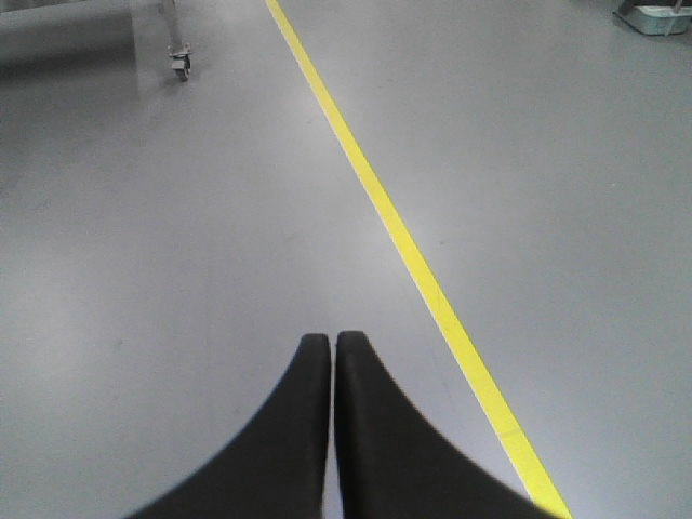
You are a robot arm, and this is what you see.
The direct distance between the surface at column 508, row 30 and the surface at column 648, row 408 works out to 1.78 m.
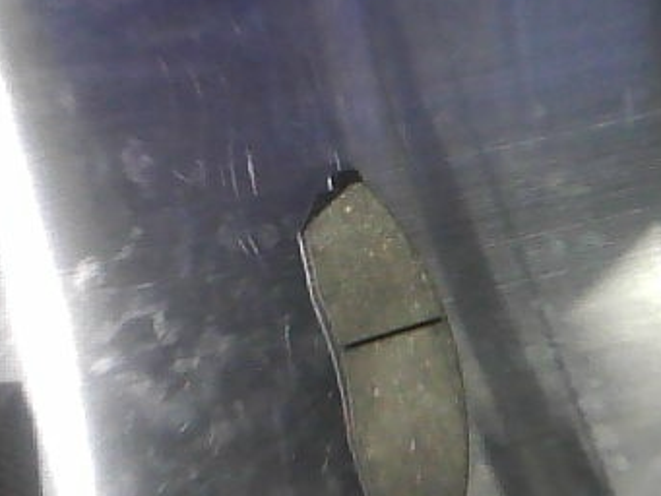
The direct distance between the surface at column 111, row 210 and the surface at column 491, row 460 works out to 0.14 m.
